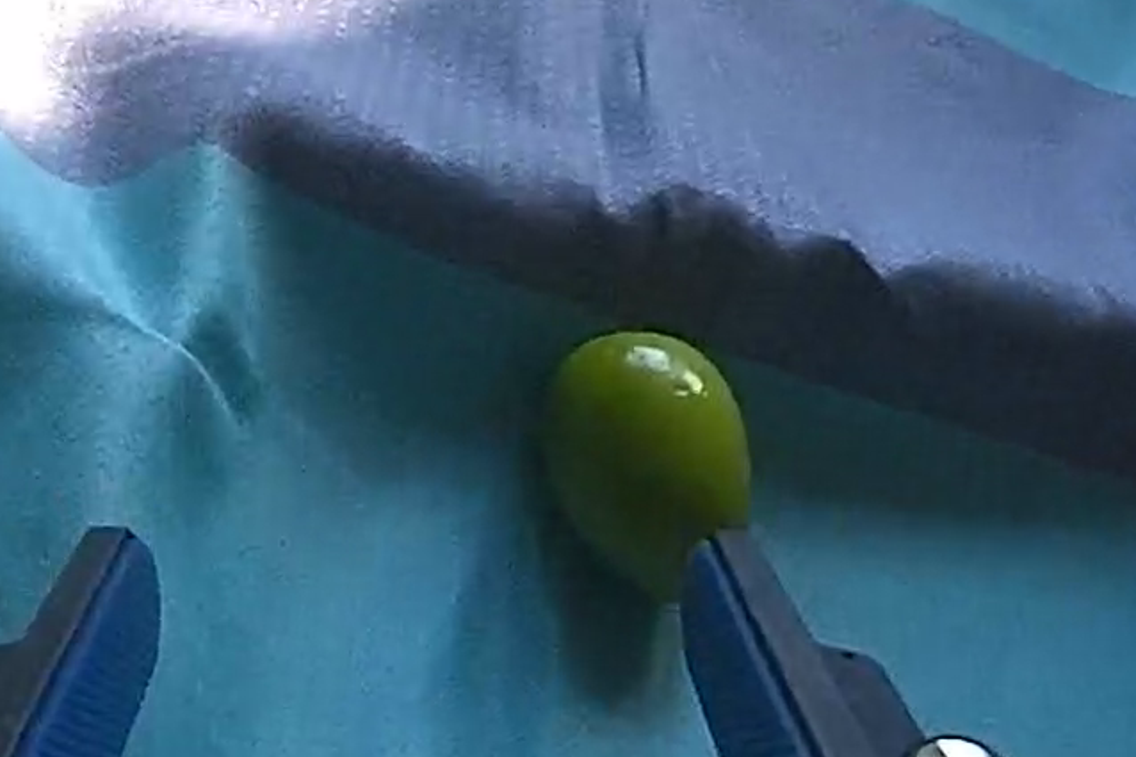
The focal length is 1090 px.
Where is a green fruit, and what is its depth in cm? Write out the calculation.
Pixel: (647, 442)
Opposite edges: (575, 527), (718, 373)
Size in pixels = √((718 − 575)² + (527 − 373)²) = 210 px
Actual size ≈ 3.3 cm
Depth = focal length × actual size / size in pixels = 1090 × 3.3 / 210 = 17.1 cm
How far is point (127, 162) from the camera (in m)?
0.170
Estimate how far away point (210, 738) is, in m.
0.138
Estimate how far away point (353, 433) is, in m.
0.173
